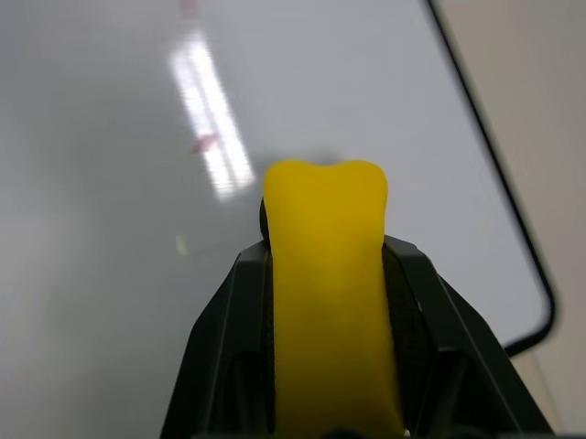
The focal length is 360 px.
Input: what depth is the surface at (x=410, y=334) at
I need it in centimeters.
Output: Close to 6.9 centimeters.
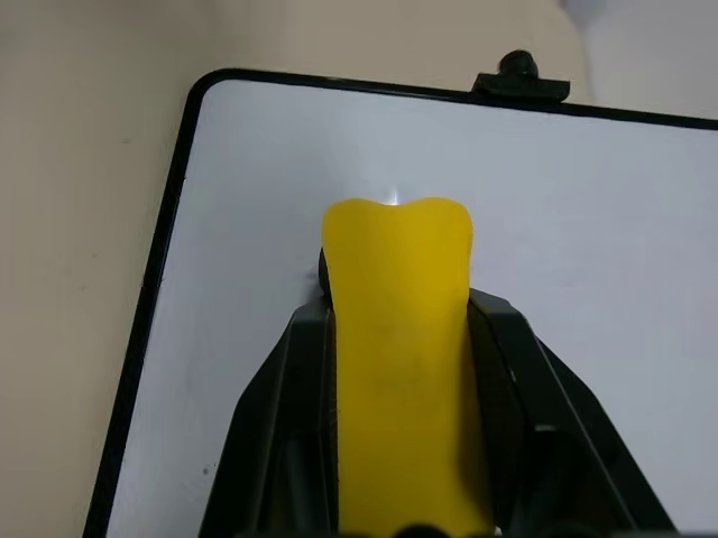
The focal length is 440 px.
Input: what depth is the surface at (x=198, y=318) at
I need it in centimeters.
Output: Close to 10.2 centimeters.
